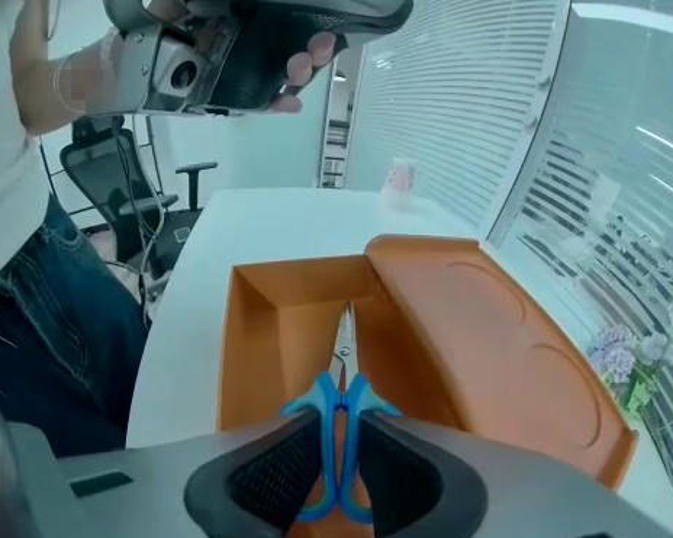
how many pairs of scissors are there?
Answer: just one
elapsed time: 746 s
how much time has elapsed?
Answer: 746 seconds
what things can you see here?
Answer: an open orange box, blue-handled scissors, a white table, an office chair, window blinds, some flowers, and a person holding a gripper device.
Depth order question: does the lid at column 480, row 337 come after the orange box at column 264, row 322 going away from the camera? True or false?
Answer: False
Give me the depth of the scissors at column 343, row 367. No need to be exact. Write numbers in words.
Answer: One hundred eighteen millimetres
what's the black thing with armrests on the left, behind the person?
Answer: an office chair
